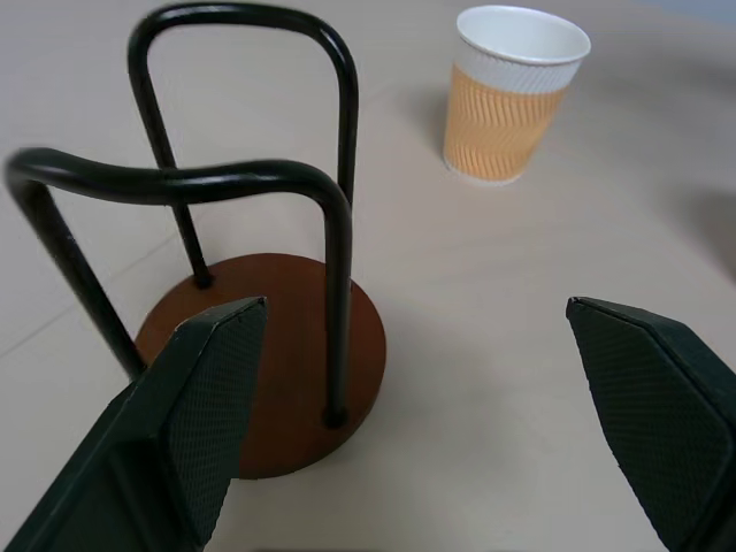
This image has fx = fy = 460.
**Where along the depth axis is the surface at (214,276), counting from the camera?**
219 mm.

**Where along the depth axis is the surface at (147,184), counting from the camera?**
72 mm.

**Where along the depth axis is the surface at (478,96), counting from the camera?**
250 mm.

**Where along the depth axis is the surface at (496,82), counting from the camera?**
239 mm.

